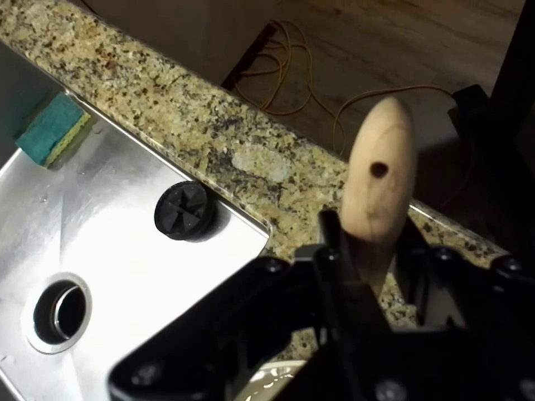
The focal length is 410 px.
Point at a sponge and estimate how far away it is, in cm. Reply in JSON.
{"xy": [54, 130], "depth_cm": 65.4}
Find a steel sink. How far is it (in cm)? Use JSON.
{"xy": [117, 262], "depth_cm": 59.1}
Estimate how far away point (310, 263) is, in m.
0.13
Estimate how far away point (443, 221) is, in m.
0.34
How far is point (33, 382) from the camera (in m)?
0.56
